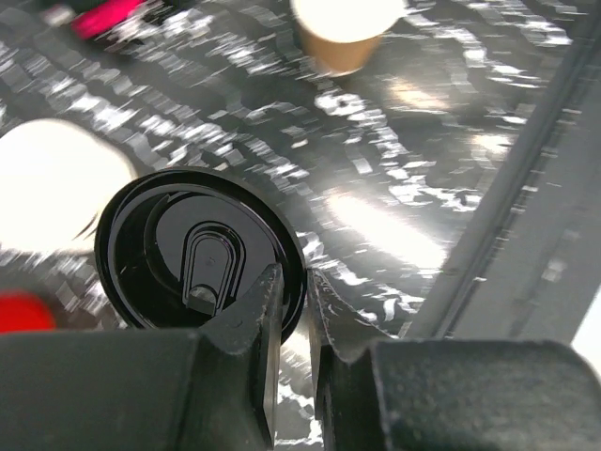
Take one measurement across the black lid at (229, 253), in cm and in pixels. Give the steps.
True span ≈ 8.2 cm
Opposite edges: (95, 241), (303, 260)
Apparent span = √((303 - 95)² + (260 - 241)²) = 209 px
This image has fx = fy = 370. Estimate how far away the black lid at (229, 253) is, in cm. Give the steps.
Depth = focal length · true span / apparent span = 370 · 8.2 / 209 = 14.5 cm
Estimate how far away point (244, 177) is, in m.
0.40
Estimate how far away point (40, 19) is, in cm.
40.8
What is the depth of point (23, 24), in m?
0.41
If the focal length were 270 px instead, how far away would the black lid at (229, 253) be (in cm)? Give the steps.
Depth = focal length · true span / apparent span = 270 · 8.2 / 209 = 10.6 cm
